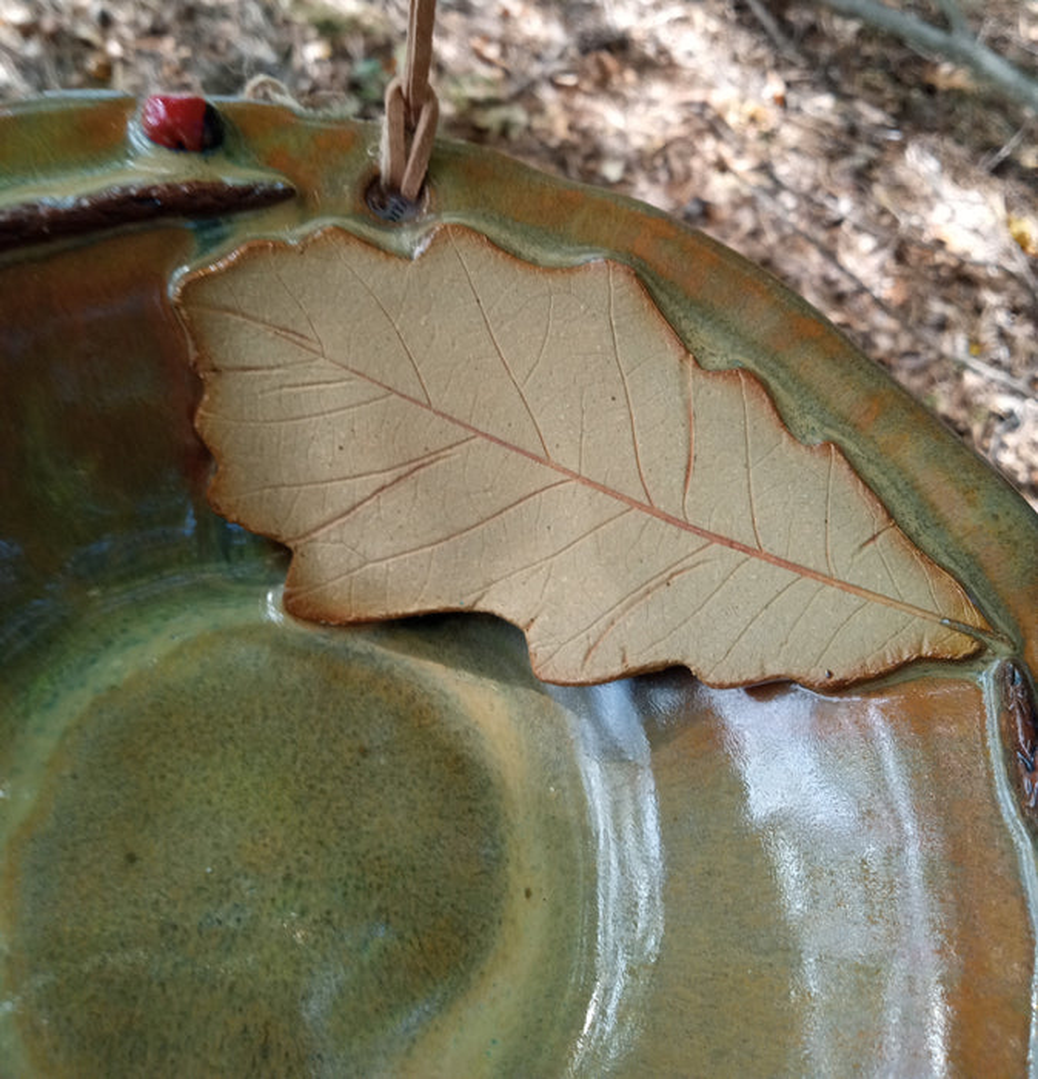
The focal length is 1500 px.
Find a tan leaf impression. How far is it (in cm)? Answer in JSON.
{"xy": [544, 467], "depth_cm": 20.6}
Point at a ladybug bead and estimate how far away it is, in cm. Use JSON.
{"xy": [182, 122], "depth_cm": 18.7}
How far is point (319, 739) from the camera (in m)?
0.237
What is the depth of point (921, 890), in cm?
20.9
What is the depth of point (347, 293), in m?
0.197
